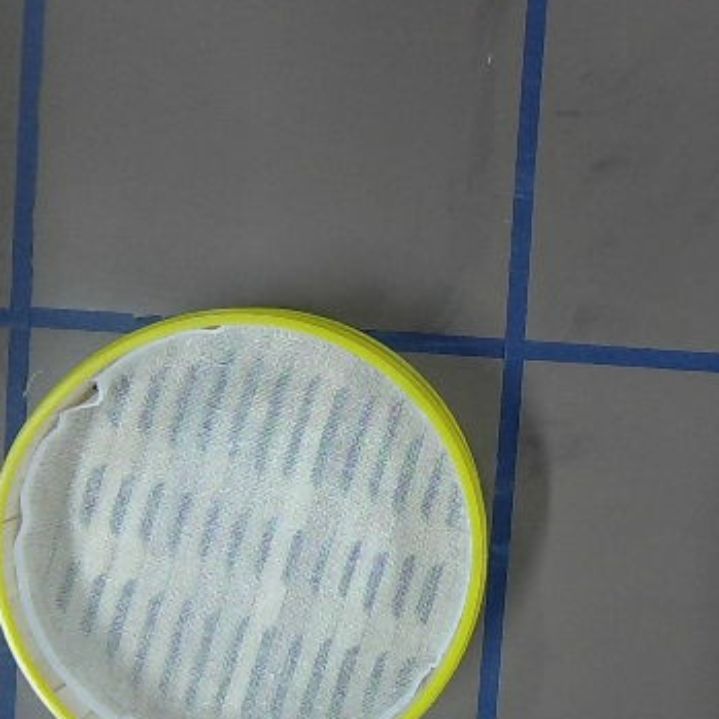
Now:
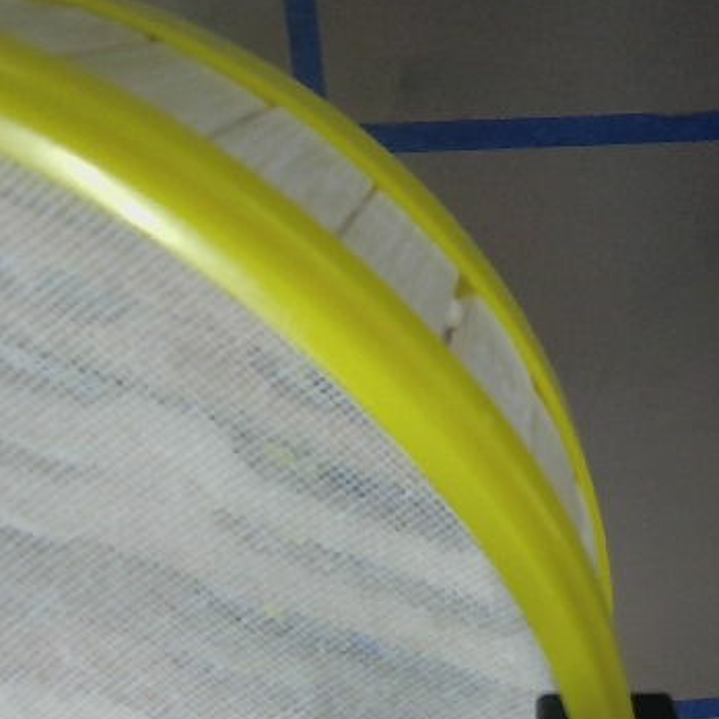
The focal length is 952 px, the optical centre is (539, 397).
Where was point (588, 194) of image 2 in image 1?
[689, 402]
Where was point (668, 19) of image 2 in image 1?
out of view
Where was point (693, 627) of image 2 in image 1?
out of view
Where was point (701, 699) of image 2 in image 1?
out of view
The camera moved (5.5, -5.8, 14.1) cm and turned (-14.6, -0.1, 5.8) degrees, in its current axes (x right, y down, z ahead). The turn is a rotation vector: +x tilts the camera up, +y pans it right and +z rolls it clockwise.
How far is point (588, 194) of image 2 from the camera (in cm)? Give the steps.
Same point in image 1: (689, 402)
Lens distortion: small
With the camera's turn undone = (689, 402) rotated by (14.6, 0.1, -5.8) degrees = (683, 139)
Parallax in x = 683 − 588 = 95 px
Pixels from centre = 683 − 539 = 144 px
Depth = (focal length × move right − pixels from centre × move ahead) ÷ parallax = (952 × 5.5 − 144 × 14.1) ÷ 95 = (5236 − 2030.4) ÷ 95 = 3205.6 ÷ 95 = 33.7 cm
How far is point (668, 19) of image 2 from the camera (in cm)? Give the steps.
Same point in image 1: out of view, so can't triangulate
Depth by eye ≈ 32.0 cm
